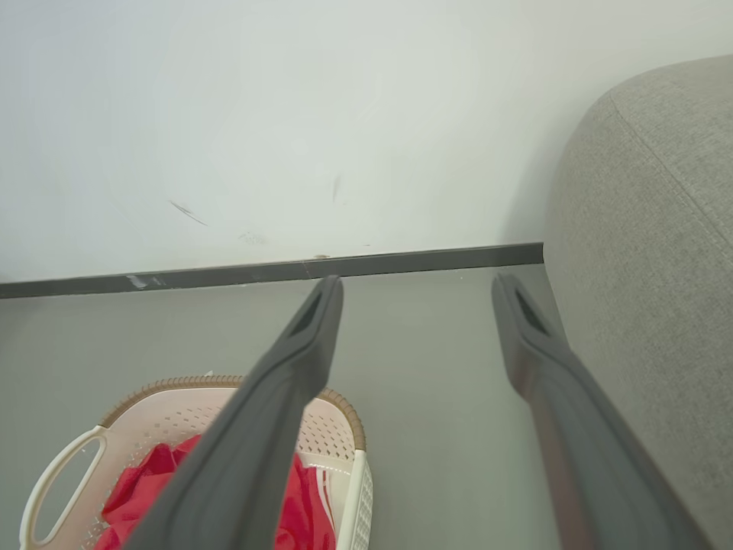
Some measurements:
[request] Give the depth of the surface at (x=66, y=452) relative to the camera. (Unit: cm)
[reply] It's about 35.9 cm away.
[request] I want to know how far the surface at (x=648, y=228) is from the camera. (Unit: cm)
[reply] It's 22.2 cm away.
[request] Could you work out the distance between the surface at (x=107, y=473) and the surface at (x=66, y=452) (cm)?
[reply] It's about 4.9 cm.
[request] How far is the surface at (x=702, y=338) from where the picture was taken (cm)?
[reply] I'd estimate 17.4 cm.
[request] What is the depth value of the surface at (x=585, y=182) (cm)?
[reply] Approximately 30.5 cm.
[request] Give me the direct distance from the surface at (x=648, y=228) to the surface at (x=702, y=338). (Unit: cm)
[reply] Somewhere around 7.9 cm.
[request] Find the distance between the surface at (x=344, y=91) and the surface at (x=250, y=522). (Unit: cm)
[reply] It comes to 44.8 cm.
[request] From where the camera sits, does the surface at (x=250, y=522) lie nearer than the surface at (x=344, y=91)? Reply YES or NO.
[reply] YES
